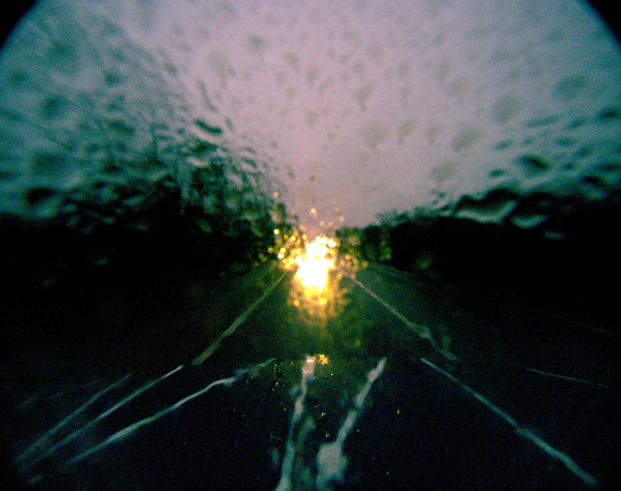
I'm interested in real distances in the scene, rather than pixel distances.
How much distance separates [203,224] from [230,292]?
29.7m

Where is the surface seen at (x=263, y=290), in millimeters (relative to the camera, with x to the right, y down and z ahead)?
(-2003, 1761, 9090)

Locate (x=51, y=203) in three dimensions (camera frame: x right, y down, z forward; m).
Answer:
(-12.65, -2.18, 10.60)

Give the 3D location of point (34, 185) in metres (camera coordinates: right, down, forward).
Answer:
(-13.38, -3.00, 10.54)

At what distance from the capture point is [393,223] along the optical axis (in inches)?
2112

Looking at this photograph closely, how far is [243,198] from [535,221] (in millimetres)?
51798

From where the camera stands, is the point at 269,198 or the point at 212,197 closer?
the point at 212,197

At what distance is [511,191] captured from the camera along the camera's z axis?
2179 cm

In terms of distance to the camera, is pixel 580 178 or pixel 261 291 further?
pixel 580 178

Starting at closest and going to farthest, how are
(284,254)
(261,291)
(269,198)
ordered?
(261,291), (284,254), (269,198)

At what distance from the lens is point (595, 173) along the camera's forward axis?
555 inches

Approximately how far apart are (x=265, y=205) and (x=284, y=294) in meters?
55.9

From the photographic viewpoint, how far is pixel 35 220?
10250 mm

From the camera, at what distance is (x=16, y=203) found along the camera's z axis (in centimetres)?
990

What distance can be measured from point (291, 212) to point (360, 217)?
77649 mm

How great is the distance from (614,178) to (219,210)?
158 ft

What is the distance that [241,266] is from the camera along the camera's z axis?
1955 centimetres

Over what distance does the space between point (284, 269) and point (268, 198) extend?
44.3 m

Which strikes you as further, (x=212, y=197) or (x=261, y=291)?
(x=212, y=197)

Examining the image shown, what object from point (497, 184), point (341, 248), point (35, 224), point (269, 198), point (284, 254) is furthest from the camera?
point (341, 248)

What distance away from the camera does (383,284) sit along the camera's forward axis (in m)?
9.26

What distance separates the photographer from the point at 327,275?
1219cm

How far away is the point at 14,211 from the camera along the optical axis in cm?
1019
